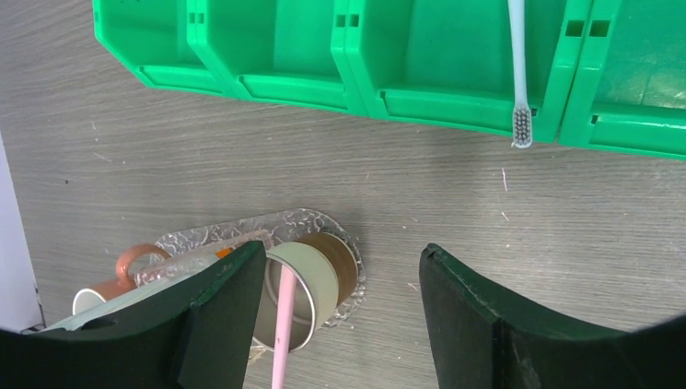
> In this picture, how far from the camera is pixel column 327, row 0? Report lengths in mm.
315 millimetres or so.
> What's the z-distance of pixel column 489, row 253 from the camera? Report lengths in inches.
Close to 11.5 inches.
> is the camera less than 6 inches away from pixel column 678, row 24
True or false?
false
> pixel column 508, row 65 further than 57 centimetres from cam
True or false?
false
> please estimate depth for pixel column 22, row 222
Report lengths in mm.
Close to 632 millimetres.
